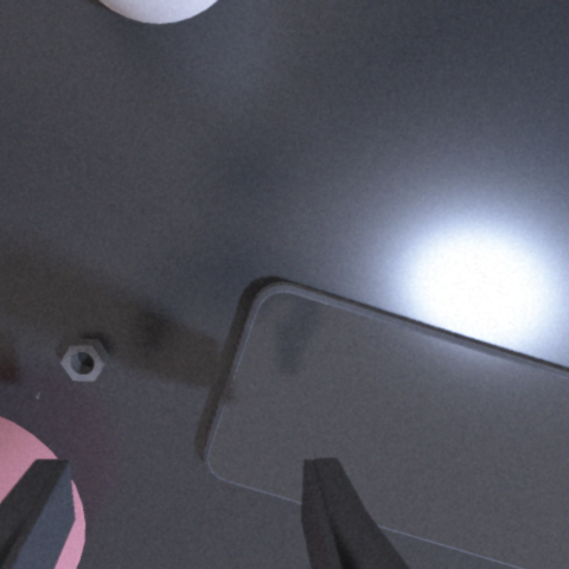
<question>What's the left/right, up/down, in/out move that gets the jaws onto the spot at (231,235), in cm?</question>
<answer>Right: 1.1 cm, up: 5.4 cm and forward: 5.4 cm.</answer>
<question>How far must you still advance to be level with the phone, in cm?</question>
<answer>4.1 cm.</answer>
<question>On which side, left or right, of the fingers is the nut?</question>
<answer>Left.</answer>
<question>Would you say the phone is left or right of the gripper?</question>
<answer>Right.</answer>
